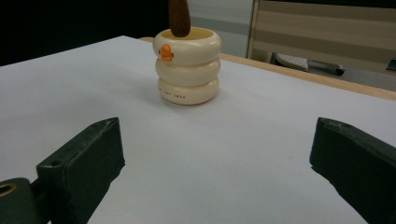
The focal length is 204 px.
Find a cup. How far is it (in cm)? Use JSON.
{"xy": [187, 70], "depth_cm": 28.3}
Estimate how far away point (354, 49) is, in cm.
116.9
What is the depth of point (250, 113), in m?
0.30
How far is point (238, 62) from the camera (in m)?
0.51
